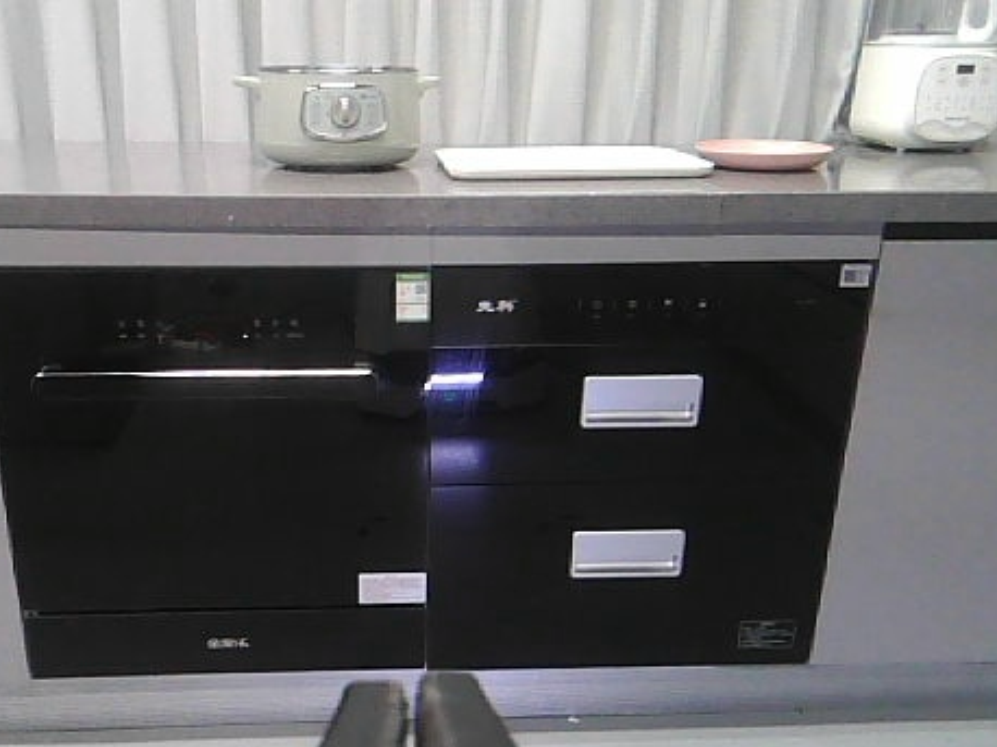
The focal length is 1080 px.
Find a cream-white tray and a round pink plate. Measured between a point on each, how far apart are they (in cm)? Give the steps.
Cream-white tray: at (577, 160), depth ≈ 163.2 cm
Round pink plate: at (762, 155), depth ≈ 154.9 cm
Gap in the image plane ≈ 25.0 cm
Depth gap = 163.2 − 154.9 = 8.3 cm
Distance = √(gap in the image plane² + depth gap²) = √(25.0² + 8.3²) = 26.3 cm
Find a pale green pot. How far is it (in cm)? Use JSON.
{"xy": [340, 114], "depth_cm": 149.5}
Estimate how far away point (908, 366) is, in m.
1.49
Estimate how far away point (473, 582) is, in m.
1.59
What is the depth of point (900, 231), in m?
1.41
